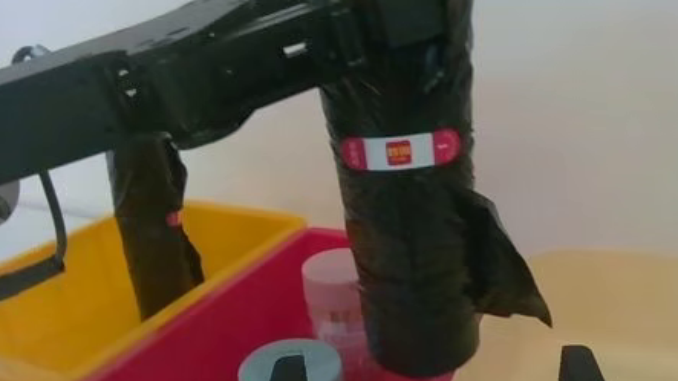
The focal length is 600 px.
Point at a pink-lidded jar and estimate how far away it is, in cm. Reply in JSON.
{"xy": [329, 276], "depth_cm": 37.8}
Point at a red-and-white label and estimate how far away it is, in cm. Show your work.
Location: (429, 149)
Opposite edges: (342, 157), (459, 146)
Size in the image = sqrt((459 - 342)^2 + (157 - 146)^2) = 118 px
True size: about 3.7 cm
Distance from the camera = focal length * true size / size in the image = 600 * 3.7 / 118 = 18.8 cm
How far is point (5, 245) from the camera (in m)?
0.639
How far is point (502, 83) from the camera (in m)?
0.459
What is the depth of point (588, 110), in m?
0.444
